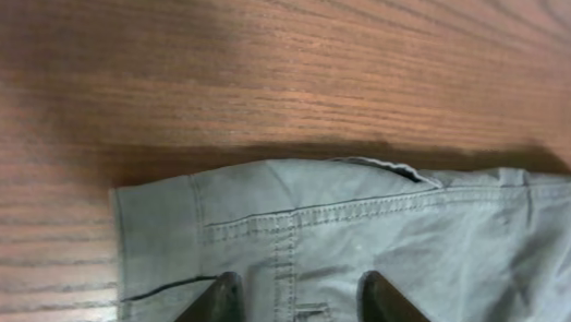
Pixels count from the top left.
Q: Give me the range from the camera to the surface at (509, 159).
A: 29.3 centimetres
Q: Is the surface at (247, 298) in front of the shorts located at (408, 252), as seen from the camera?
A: Yes
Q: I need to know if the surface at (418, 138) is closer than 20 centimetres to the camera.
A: No
